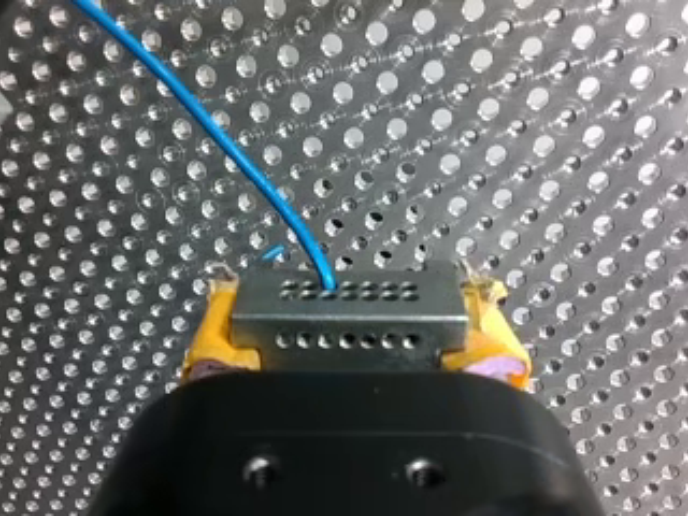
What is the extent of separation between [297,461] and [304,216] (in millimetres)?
235

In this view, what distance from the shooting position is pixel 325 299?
0.417 ft

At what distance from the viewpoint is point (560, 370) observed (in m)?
0.315

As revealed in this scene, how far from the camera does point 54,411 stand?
1.275 feet

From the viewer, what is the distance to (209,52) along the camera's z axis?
0.937ft

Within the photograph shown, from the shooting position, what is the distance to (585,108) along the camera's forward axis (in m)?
0.264

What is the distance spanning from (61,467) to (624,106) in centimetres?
37.7

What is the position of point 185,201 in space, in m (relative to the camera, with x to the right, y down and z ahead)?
(-0.077, -0.028, 0.318)

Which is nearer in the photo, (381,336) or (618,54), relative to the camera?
(381,336)

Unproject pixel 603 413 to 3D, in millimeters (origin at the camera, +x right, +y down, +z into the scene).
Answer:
(129, 78, 321)

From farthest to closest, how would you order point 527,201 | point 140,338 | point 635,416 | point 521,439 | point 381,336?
point 140,338 → point 635,416 → point 527,201 → point 381,336 → point 521,439

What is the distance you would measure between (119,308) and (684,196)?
0.918ft

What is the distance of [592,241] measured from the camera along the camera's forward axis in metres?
0.286

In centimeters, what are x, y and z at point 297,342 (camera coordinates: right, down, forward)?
(-0.9, 1.6, 12.5)

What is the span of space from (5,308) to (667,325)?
0.344m

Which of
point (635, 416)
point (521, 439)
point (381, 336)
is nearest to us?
point (521, 439)

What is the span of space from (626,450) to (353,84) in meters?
0.227

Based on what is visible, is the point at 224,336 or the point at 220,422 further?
the point at 224,336

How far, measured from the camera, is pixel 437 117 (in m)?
0.277

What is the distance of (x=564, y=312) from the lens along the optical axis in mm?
303

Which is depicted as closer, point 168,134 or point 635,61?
point 635,61

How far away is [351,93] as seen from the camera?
281 mm

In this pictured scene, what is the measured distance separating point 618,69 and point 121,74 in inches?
8.37
